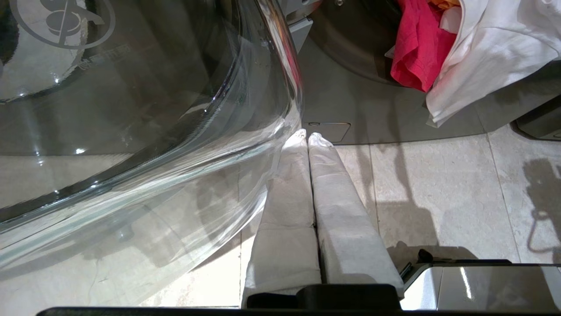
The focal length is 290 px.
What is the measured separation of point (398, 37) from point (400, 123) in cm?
23.7

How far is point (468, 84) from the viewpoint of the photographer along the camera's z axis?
44.3 centimetres

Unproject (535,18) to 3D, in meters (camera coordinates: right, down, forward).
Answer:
(0.339, -0.192, 0.378)

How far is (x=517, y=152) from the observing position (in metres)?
0.772

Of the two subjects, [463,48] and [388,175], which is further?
[388,175]

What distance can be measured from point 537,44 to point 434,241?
17.59 inches

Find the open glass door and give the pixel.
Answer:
(131, 110)

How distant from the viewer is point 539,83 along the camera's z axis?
21.69 inches

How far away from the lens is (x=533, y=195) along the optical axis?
2.406ft

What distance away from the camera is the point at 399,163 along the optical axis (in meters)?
0.731

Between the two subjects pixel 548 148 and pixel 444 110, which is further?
pixel 548 148

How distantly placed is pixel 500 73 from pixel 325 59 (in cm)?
27.3

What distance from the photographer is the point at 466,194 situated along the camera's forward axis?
719 millimetres

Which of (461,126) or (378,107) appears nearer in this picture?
(378,107)

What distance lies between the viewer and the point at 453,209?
704 mm

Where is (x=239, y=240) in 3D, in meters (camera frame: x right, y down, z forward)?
(-0.095, 0.176, 0.637)

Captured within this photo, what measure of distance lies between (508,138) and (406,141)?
314mm

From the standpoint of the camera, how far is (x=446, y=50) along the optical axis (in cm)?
41.5
